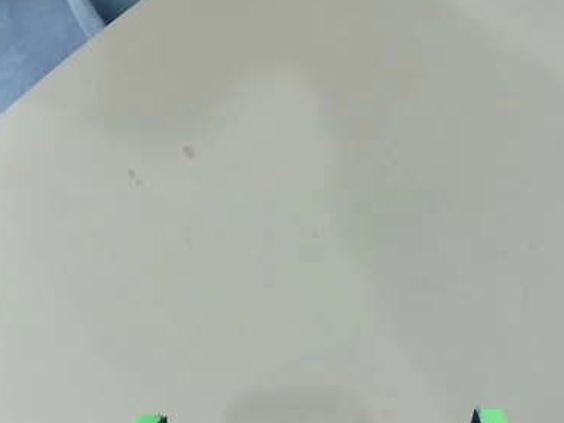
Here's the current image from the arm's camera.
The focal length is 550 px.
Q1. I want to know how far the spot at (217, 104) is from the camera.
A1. 19.7in

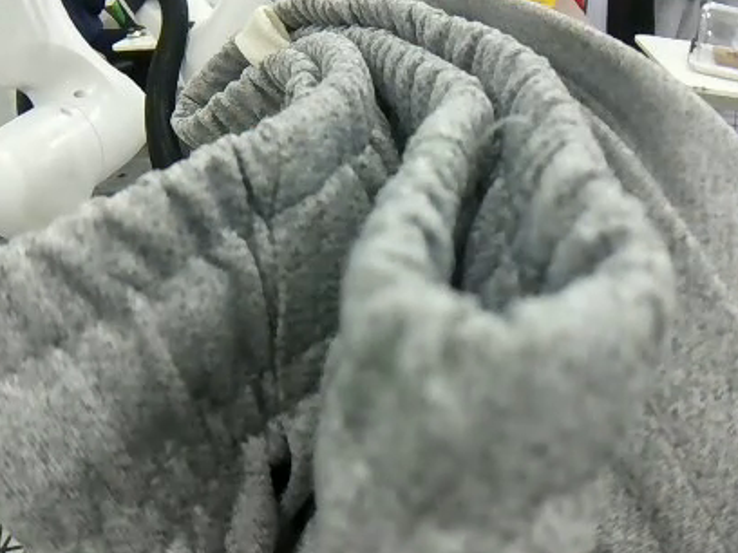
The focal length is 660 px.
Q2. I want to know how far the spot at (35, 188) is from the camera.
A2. 22.0in

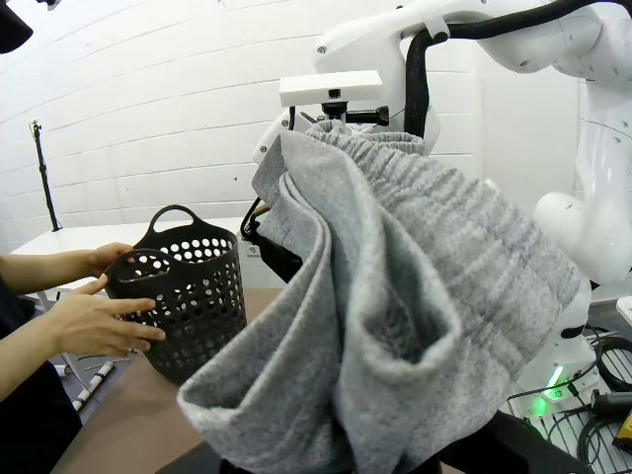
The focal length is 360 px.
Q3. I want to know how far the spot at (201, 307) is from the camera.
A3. 19.2in

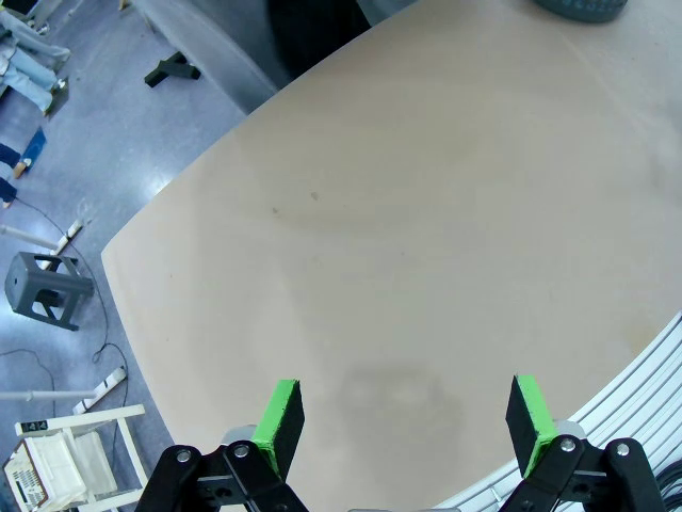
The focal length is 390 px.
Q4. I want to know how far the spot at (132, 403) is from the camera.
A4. 59.8in

